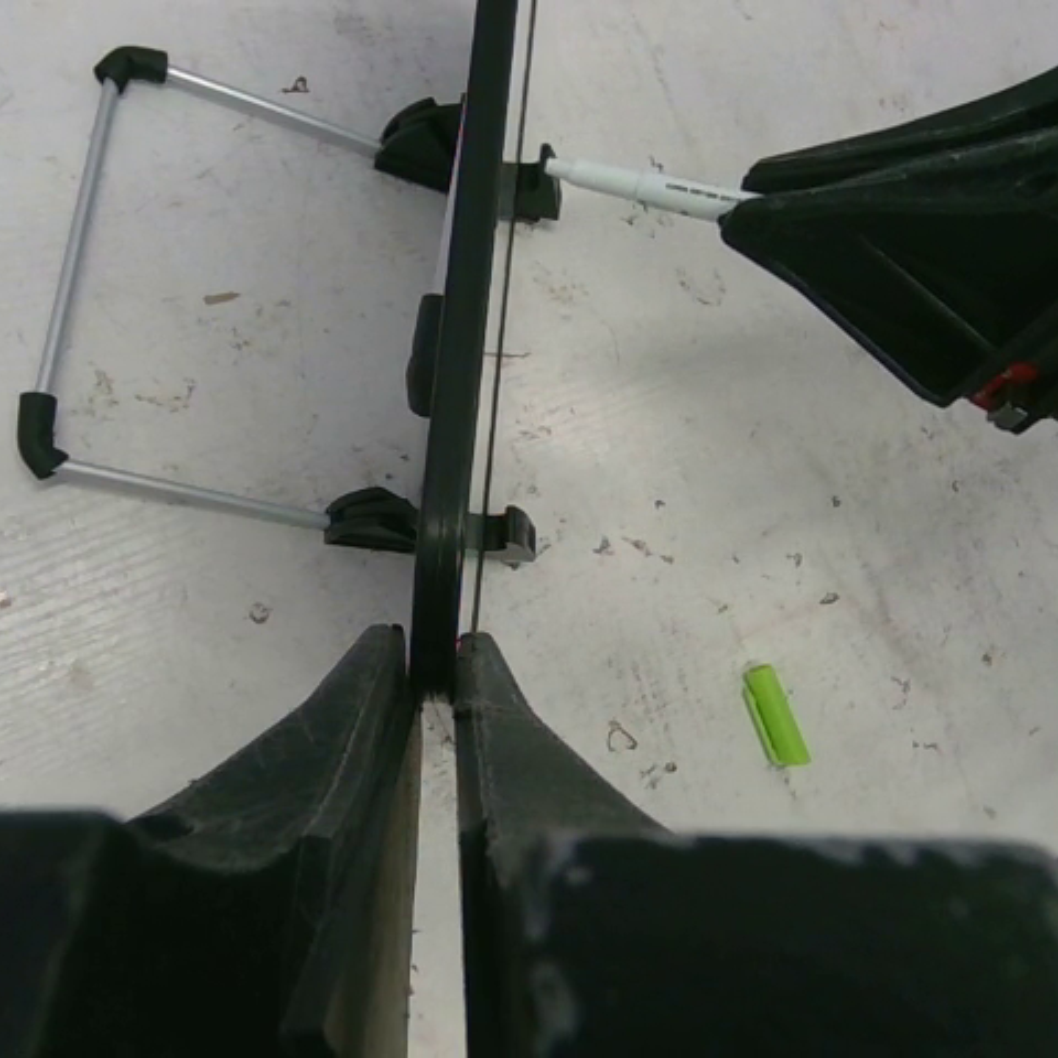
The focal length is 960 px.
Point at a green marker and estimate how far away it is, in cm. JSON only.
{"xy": [765, 704], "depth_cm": 38.0}
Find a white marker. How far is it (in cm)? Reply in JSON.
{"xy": [662, 192], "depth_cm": 28.0}
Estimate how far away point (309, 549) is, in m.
0.32
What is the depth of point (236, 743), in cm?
30.3
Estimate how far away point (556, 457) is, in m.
0.37
